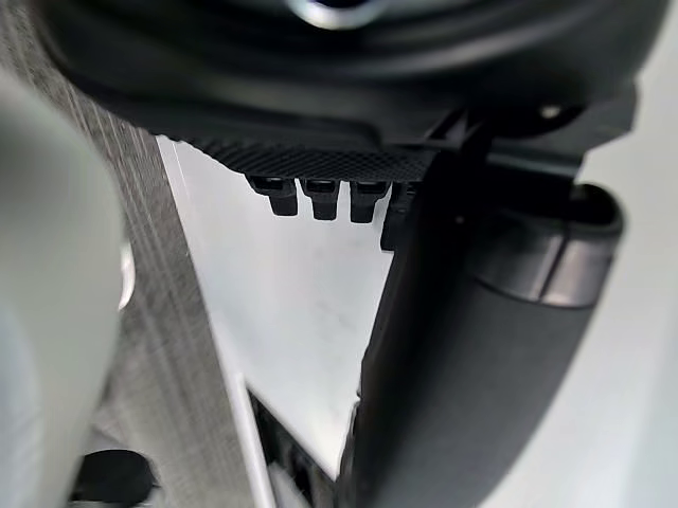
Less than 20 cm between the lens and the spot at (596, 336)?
Yes
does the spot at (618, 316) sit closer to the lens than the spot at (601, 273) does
No
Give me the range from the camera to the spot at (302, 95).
4.2 cm
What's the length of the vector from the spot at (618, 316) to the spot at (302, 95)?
13.6 cm
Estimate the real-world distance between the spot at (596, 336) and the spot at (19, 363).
23.6 cm
